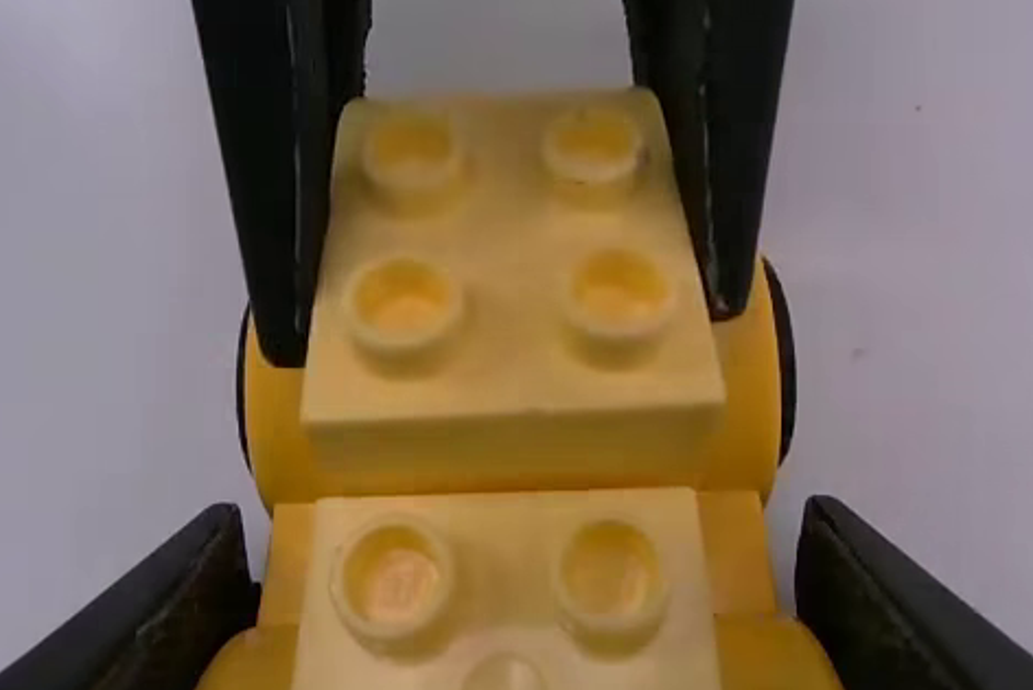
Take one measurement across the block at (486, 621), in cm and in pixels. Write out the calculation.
Actual size ≈ 3.1 cm
Edge pixels: (300, 621), (712, 621)
Size in pixels = 712 - 300 = 412 px
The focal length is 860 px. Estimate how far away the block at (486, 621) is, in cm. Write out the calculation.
Depth = focal length × actual size / size in pixels = 860 × 3.1 / 412 = 6.5 cm
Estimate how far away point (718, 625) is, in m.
0.076
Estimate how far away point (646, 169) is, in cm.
8.4
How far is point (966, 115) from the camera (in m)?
0.145
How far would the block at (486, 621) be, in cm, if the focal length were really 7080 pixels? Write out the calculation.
Depth = focal length × actual size / size in pixels = 7080 × 3.1 / 412 = 53.3 cm
